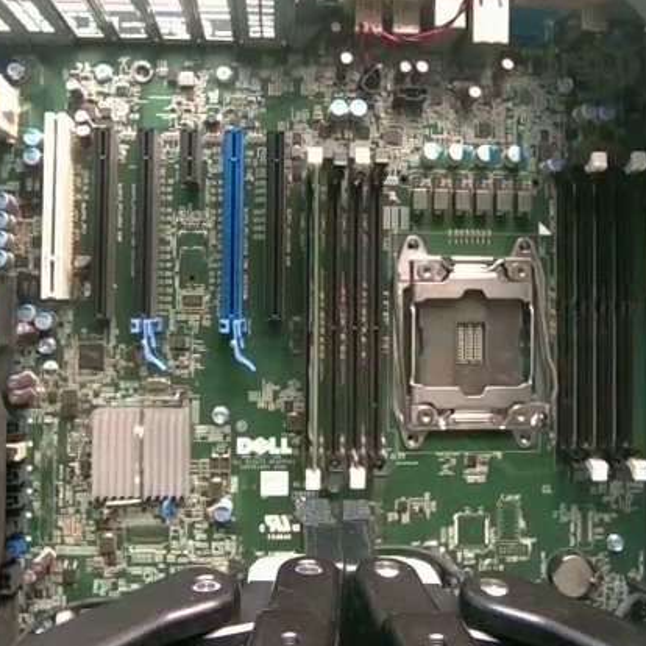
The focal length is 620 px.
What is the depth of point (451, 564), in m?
0.293
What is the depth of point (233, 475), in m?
0.297
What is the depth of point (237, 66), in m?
0.303
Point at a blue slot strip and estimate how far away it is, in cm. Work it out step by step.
Position in the image: (231, 287)
Edge pixels: (225, 131), (237, 361)
Span in pixels = √((237 - 225)² + (361 - 131)²) = 230 px
True span ≈ 10.8 cm
Distance from the camera = focal length · true span / span in pixels = 620 · 10.8 / 230 = 29.1 cm
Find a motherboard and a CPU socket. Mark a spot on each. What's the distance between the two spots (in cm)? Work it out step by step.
Motherboard: pixel (311, 330), depth ≈ 29.1 cm
CPU socket: pixel (464, 334), depth ≈ 30.2 cm
Offset in the image plane ≈ 7.5 cm
Depth offset = 30.2 - 29.1 = 1.1 cm
Distance = √(offset in the image plane² + depth offset²) = √(7.5² + 1.1²) = 7.6 cm
